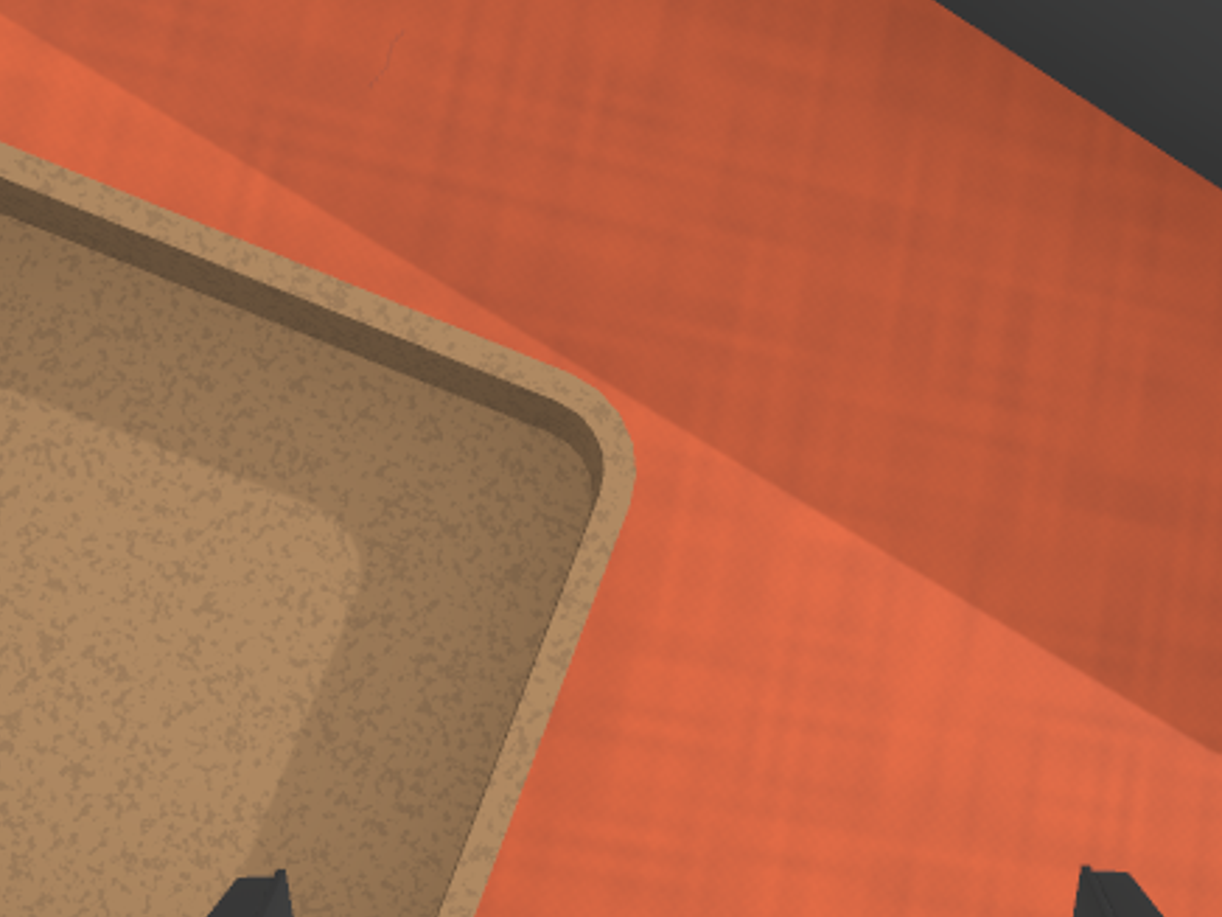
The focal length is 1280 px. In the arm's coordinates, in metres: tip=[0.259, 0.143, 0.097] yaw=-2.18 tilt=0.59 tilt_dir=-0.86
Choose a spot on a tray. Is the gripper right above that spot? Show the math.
Tray: at (116, 623)
Spot straight below the gripper: (628, 867)
Gap right in the image: about -0.082 m
Gap up in the image: about 0.039 m
Image right, in the arm's axes = (cos(yaw), sin(yaw)) = (cos(-2.18), sin(-2.18)) = (-0.572, -0.820)
Image up, in the arm's axes = (-sin(yaw), cos(yaw)) = (0.820, -0.572)
Move = gap right * image right + gap up * image up = -0.082 * (-0.572, -0.820) + 0.039 * (0.820, -0.572) = (0.079, 0.045) m
Goal = tip + move = (0.259, 0.143) + (0.079, 0.045) = (0.338, 0.188) m
Distance to move = sqrt(0.079^2 + 0.045^2) = 0.091 m
Lined up (within 0.02 m)? 0.091 >= 0.02, so no
